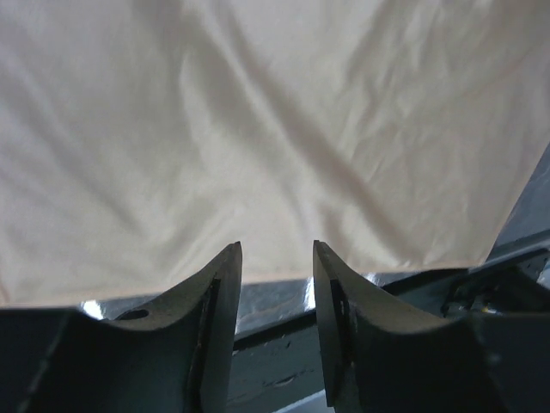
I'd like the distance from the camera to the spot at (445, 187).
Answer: Approximately 32.0 centimetres
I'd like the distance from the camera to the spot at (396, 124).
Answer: Approximately 25.7 centimetres
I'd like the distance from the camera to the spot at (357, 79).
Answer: Approximately 22.4 centimetres
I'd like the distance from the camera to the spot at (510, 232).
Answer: Approximately 42.0 centimetres
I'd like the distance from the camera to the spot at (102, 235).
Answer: Approximately 19.9 centimetres
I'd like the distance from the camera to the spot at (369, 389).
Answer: Approximately 6.3 centimetres
